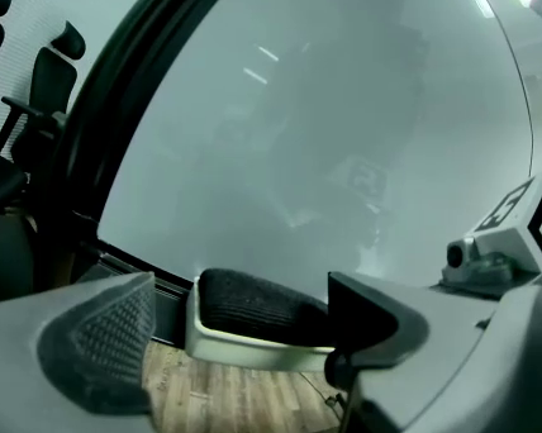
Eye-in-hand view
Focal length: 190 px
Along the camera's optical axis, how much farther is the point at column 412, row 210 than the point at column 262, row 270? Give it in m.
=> 0.031 m.
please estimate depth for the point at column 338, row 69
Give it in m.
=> 0.106 m.
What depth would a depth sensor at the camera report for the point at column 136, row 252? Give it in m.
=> 0.112 m.
